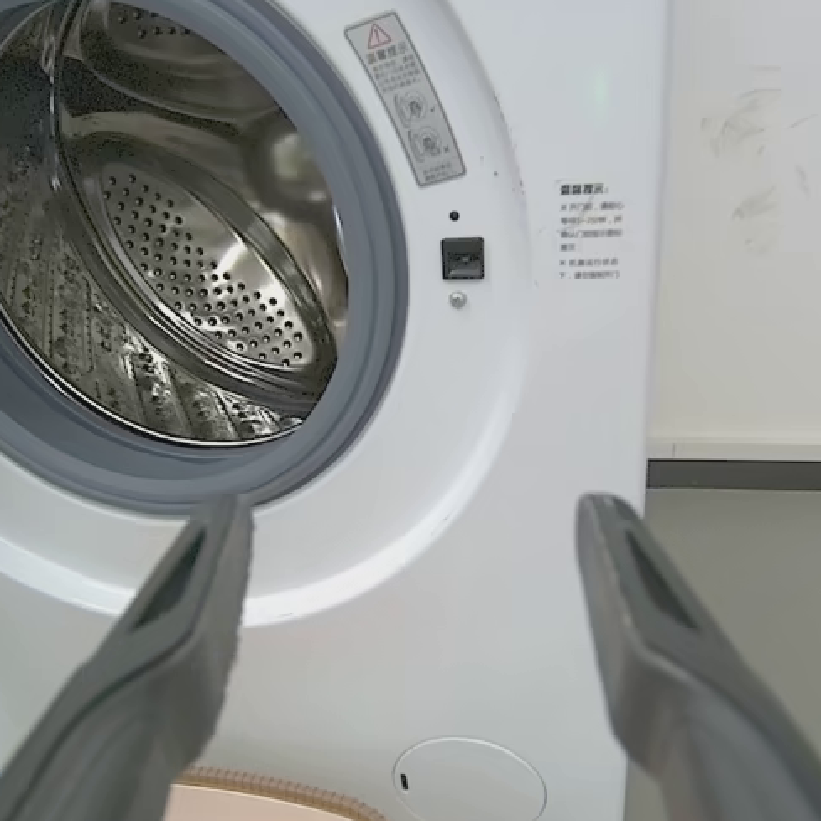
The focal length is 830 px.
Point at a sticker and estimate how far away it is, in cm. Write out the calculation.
Pixel: (378, 37)
Edges: (370, 20), (447, 178)
Size in the image = √((447 − 370)² + (178 − 20)²) = 176 px
Real size ≈ 8.2 cm
Distance = focal length × real size / size in the image = 830 × 8.2 / 176 = 38.7 cm
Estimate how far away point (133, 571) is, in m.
0.60
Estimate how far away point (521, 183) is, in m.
0.40
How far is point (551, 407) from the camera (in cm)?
45.7
